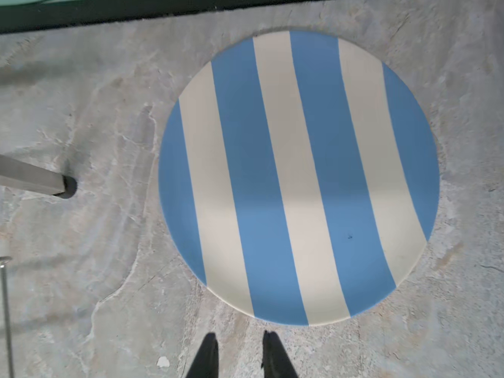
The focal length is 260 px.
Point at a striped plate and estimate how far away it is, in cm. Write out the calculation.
Location: (298, 177)
Edge pixels: (298, 31), (298, 324)
Span in pixels = 324 − 31 = 293 px
True span ≈ 20.4 cm
Depth = focal length × true span / span in pixels = 260 × 20.4 / 293 = 18.1 cm
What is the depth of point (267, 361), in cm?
7.0
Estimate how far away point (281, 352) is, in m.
0.07
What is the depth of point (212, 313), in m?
0.18
